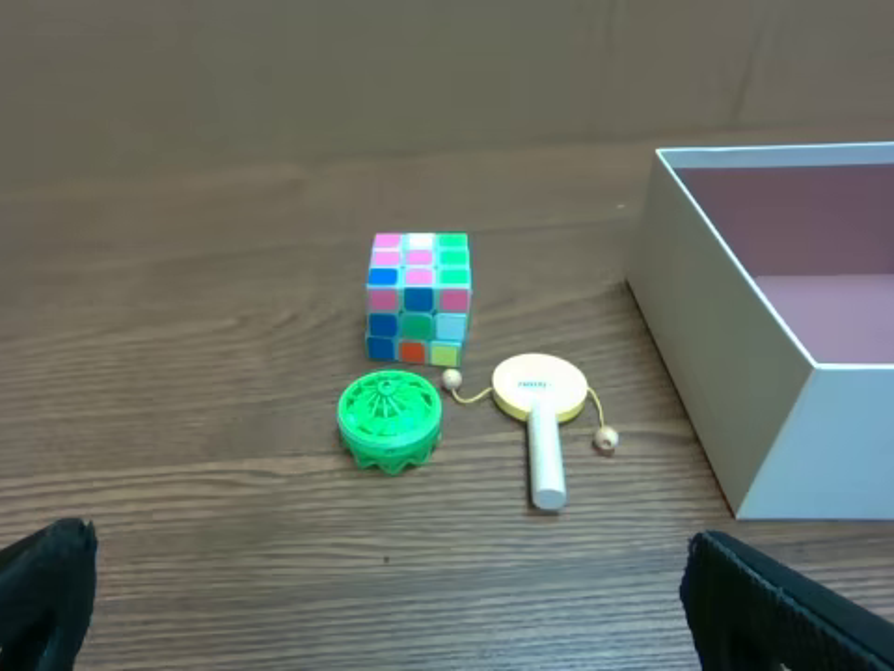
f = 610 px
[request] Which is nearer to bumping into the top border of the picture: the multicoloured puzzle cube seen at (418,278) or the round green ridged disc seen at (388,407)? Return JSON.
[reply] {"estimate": "the multicoloured puzzle cube"}
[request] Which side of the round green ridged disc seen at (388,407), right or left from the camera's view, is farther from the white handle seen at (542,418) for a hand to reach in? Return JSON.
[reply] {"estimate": "left"}
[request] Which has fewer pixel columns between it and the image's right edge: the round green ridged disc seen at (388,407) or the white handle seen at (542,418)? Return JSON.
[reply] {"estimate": "the white handle"}
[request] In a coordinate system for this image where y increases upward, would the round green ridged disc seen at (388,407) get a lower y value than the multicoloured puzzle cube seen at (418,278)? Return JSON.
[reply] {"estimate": "yes"}
